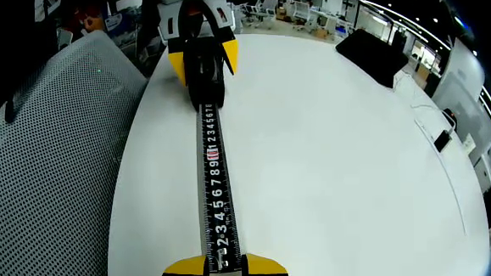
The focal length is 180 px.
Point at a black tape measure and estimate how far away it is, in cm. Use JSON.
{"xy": [220, 229], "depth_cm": 12.7}
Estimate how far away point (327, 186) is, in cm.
15.5
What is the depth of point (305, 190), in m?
0.153
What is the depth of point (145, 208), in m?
0.146
